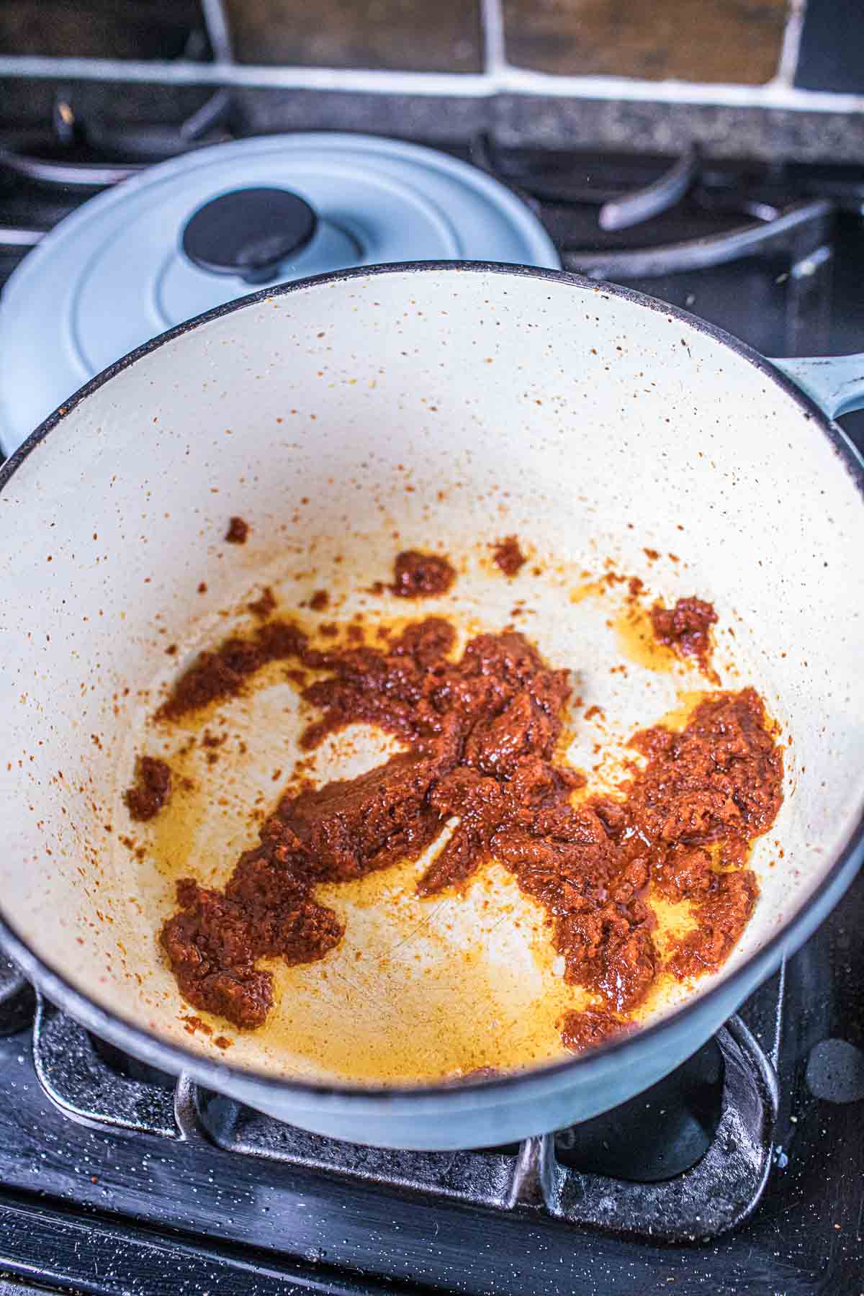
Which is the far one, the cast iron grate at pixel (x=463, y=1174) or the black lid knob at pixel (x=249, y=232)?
the black lid knob
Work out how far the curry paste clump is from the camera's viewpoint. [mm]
approx. 634 mm
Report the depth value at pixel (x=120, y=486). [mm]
approx. 638 mm
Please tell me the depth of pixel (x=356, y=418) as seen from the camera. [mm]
approx. 686 mm
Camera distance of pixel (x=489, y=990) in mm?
approx. 604 mm
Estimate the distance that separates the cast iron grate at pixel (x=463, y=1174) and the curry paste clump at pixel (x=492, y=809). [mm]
approx. 127 mm
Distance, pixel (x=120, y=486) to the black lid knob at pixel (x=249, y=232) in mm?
approx. 103 mm
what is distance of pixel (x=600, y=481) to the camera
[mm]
approx. 687 mm
